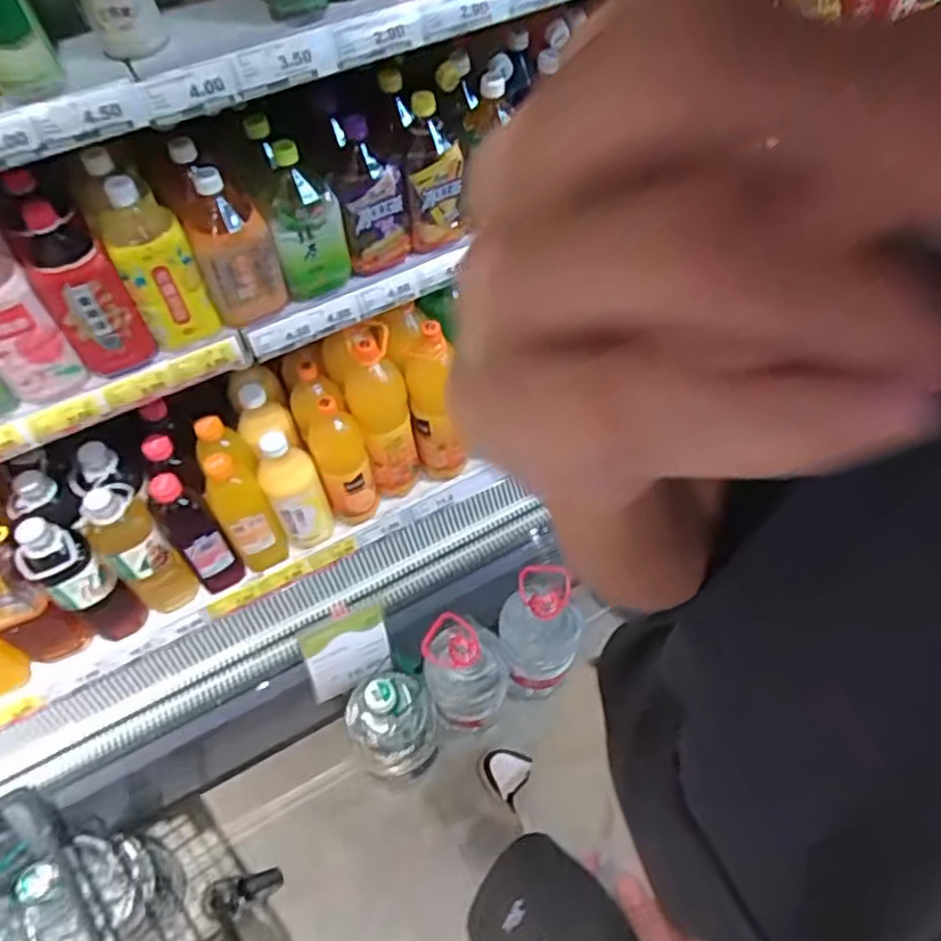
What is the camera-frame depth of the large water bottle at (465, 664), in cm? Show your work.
Opposite edges: (456, 613), (456, 730)
True span parallel to the image plane ≈ 22.1 cm
Apparent span = 730 − 613 = 117 px
Focal length ≈ 680 px
Depth = focal length × true span / apparent span = 680 × 22.1 / 117 = 128.4 cm
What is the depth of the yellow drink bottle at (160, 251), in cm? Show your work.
Opposite edges: (110, 174), (198, 342)
True span parallel to the image plane ≈ 22.8 cm
Apparent span = √((198 − 110)² + (342 − 174)²) = 190 px
Depth = focal length × true span / apparent span = 680 × 22.8 / 190 = 81.6 cm
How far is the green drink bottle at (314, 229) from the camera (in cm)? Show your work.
Opposite edges: (283, 137), (327, 294)
True span parallel to the image plane ≈ 20.7 cm
Apparent span = √((327 − 283)² + (294 − 137)²) = 163 px
Depth = focal length × true span / apparent span = 680 × 20.7 / 163 = 86.4 cm
